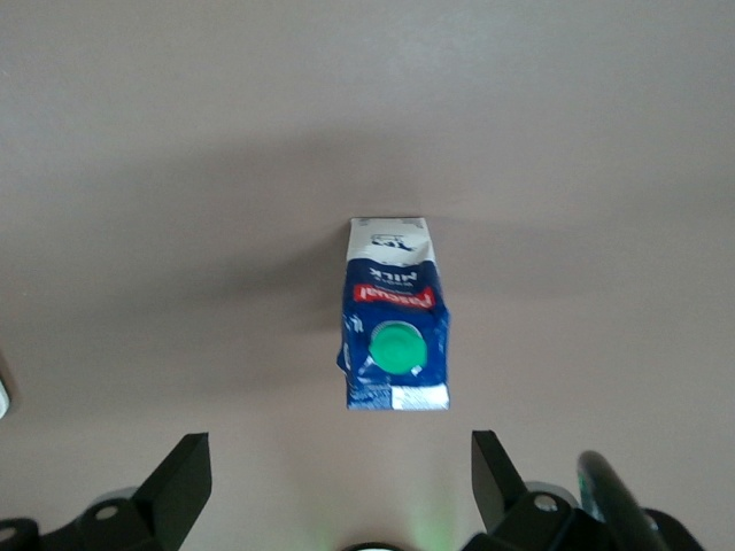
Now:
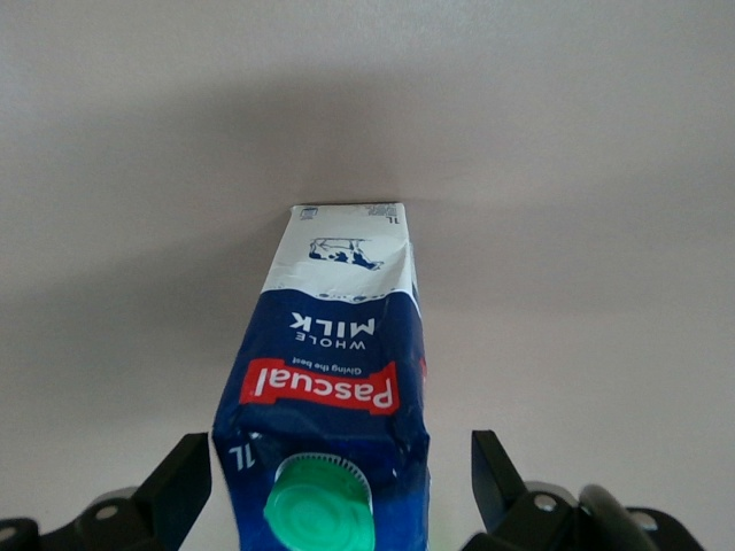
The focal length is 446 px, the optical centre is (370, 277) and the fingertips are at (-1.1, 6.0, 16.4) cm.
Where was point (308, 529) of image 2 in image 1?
[392, 356]
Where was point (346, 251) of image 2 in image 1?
[393, 241]
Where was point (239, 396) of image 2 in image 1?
[353, 298]
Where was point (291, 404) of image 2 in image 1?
[380, 302]
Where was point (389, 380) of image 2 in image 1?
[428, 295]
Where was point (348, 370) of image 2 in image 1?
[404, 292]
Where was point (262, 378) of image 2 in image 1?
[363, 291]
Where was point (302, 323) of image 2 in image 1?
[376, 273]
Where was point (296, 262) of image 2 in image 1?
[365, 245]
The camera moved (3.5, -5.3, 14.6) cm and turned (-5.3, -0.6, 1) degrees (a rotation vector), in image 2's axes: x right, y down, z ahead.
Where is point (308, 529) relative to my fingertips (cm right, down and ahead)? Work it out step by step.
Same point in image 1: (392, 356)
Lens distortion: small
Corrected for the turn = (392, 356) rotated by (5.3, 0.6, -1) degrees = (397, 314)
Disparity in y = 314 - 529 = -215 px
Pixels from centre = 314 - 277 = 37 px
Depth = (focal length · move down - pixels from centre · move ahead) / disparity = (446 · (-5.3) - 37 · 14.6) / (-215) = (-2363.8 - 540.2) / (-215) = -2904 / (-215) = 13.5 cm
Right of the camera = (x - centre x) · depth / focal length = (308 - 370) · 13.5 / 446 = -1.9 cm
Down from the camera = (y - centre y) · depth / focal length = (529 - 277) · 13.5 / 446 = 7.6 cm
From the fingertips = (right, down, depth) - fingertips = (-1.9, 7.6, 13.5) - (-1.1, 6.0, 16.4) = (-0.8, 1.6, -2.9) cm
Would the fingertips close on that exact spot? maybe
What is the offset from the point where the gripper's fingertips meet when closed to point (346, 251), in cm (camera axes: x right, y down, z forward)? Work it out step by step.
Same point in image 1: (393, 241)
Lens distortion: small
Corrected for the turn = (393, 241) rotated by (5.3, 0.6, -1) degrees = (397, 199)
Disparity in y = 199 - 251 = -52 px
Pixels from centre = 199 - 277 = -78 px
Depth = (focal length · move down - pixels from centre · move ahead) / disparity = (446 · (-5.3) - (-78) · 14.6) / (-52) = (-2363.8 - (-1138.8)) / (-52) = -1225 / (-52) = 23.6 cm
Right of the camera = (x - centre x) · depth / focal length = (346 - 370) · 23.6 / 446 = -1.3 cm
Down from the camera = (y - centre y) · depth / focal length = (251 - 277) · 23.6 / 446 = -1.4 cm
From the fingertips = (right, down, depth) - fingertips = (-1.3, -1.4, 23.6) - (-1.1, 6.0, 16.4) = (-0.2, -7.4, 7.2) cm
Would the fingertips close on that exact spot? no
